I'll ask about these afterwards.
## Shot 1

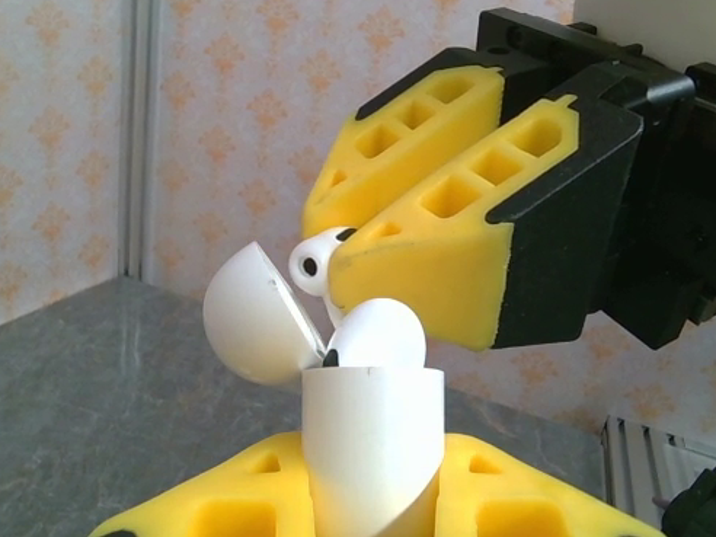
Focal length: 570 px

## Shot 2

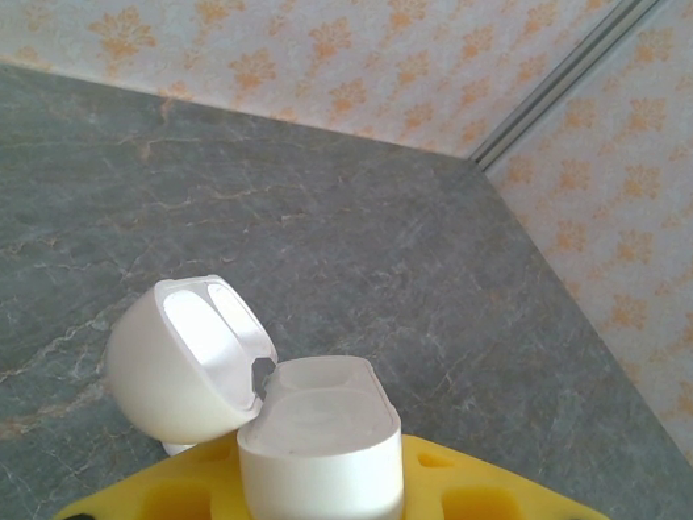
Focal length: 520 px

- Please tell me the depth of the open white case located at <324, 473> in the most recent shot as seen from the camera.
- approximately 57 mm
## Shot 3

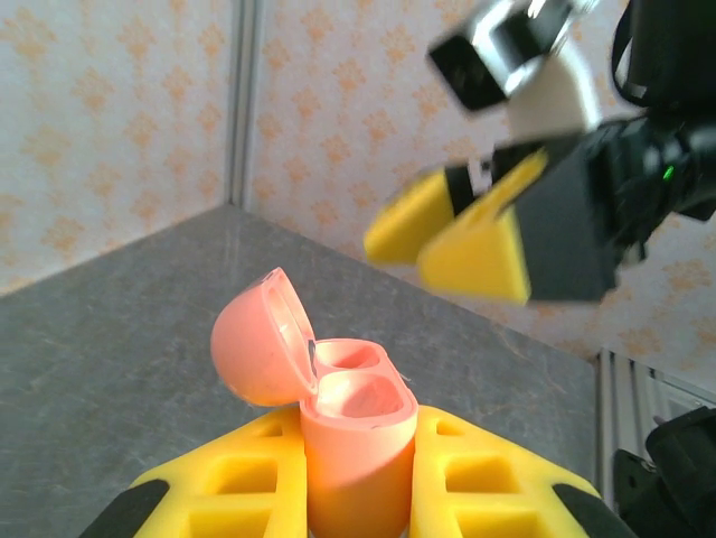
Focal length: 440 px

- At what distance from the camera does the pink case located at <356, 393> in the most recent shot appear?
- approximately 79 mm
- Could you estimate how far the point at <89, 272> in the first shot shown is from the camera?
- approximately 848 mm
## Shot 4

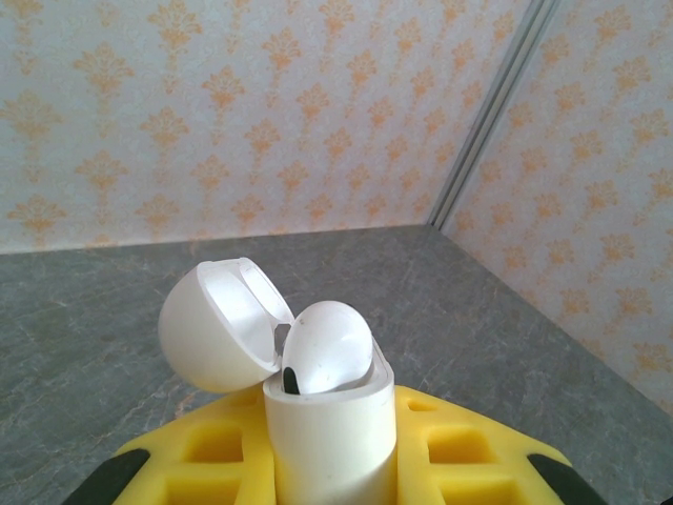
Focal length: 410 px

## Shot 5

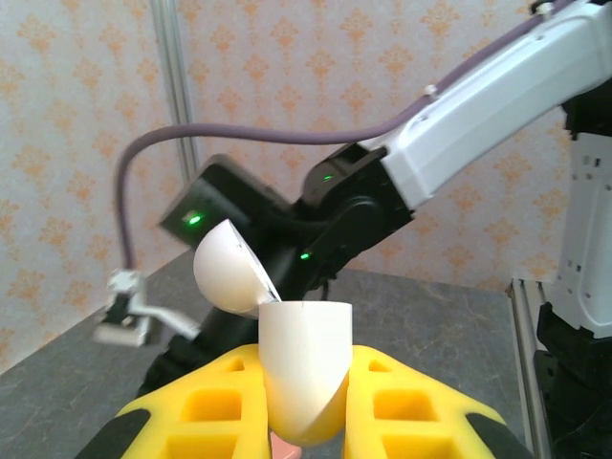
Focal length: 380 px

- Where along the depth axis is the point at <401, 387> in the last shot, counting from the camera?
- approximately 69 mm
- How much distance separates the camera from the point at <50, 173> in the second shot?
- approximately 373 mm
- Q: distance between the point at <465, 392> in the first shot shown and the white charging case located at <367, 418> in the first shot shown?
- approximately 734 mm
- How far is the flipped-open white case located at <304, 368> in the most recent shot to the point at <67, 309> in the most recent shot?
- approximately 750 mm
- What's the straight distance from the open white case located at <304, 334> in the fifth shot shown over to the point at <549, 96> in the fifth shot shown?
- approximately 277 mm
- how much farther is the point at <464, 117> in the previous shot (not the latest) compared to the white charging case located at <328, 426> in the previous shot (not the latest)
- approximately 784 mm
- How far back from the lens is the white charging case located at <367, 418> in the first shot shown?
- approximately 74 mm
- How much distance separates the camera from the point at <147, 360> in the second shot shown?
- approximately 64 mm
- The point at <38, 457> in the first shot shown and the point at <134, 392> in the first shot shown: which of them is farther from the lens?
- the point at <134, 392> in the first shot shown
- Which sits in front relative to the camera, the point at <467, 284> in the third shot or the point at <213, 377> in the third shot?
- the point at <467, 284> in the third shot
